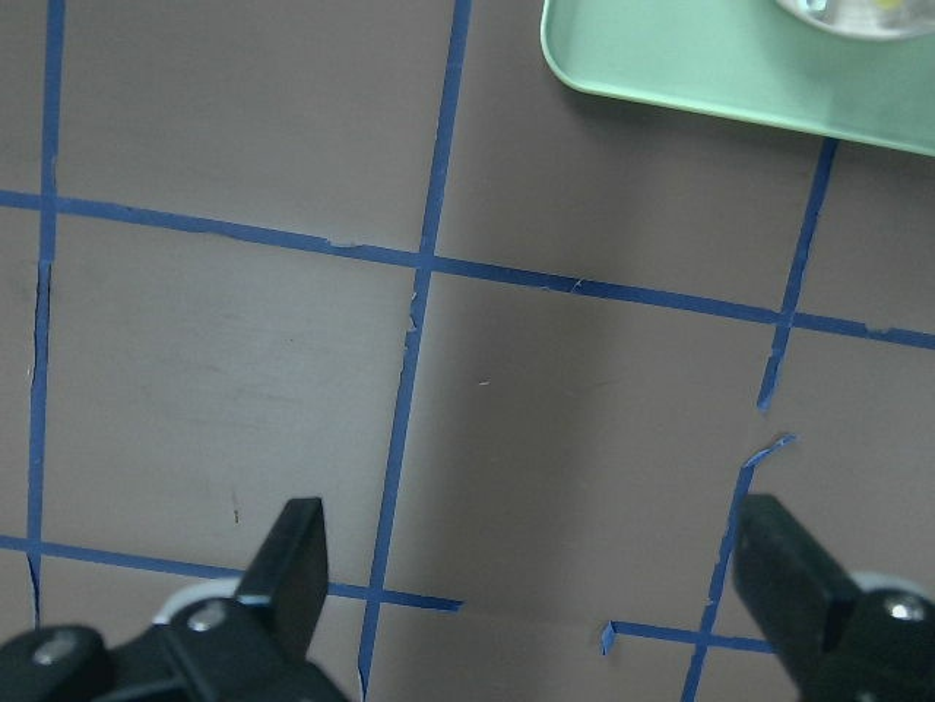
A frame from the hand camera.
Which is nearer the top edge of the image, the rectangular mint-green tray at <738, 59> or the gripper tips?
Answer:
the rectangular mint-green tray at <738, 59>
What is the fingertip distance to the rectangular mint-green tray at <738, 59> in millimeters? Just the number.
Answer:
358
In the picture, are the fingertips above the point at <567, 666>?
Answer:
yes
